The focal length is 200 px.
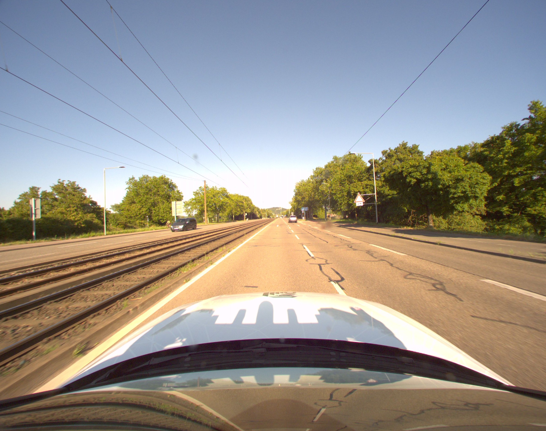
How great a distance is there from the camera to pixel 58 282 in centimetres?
517

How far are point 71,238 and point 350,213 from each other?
5611cm

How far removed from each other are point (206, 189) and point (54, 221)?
46437 mm

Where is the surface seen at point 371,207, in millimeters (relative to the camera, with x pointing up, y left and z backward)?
(822, -11915, -25716)

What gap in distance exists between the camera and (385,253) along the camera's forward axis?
7.88m

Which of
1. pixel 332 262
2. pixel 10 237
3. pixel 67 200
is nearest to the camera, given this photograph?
pixel 332 262

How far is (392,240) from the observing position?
11.9m

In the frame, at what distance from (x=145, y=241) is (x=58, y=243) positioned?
8.68 meters

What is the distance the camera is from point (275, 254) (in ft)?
26.5

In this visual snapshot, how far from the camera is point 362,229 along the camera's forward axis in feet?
64.0

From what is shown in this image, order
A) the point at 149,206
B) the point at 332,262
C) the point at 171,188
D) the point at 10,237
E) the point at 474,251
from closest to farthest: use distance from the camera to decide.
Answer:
the point at 332,262
the point at 474,251
the point at 10,237
the point at 149,206
the point at 171,188

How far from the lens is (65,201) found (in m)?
29.6

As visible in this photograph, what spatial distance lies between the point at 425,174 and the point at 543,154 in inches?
261

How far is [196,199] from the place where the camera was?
208ft

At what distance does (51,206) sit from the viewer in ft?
94.6

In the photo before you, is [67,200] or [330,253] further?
[67,200]

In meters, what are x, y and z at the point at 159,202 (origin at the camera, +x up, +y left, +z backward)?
(3.31, 34.66, -60.48)

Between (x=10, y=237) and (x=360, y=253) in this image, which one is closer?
(x=360, y=253)

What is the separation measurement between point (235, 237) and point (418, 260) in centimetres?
1291

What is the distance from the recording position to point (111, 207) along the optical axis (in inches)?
2288

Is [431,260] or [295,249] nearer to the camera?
[431,260]

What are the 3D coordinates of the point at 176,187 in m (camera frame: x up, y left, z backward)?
(8.52, 32.52, -66.28)

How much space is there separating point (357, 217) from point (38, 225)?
50.2m
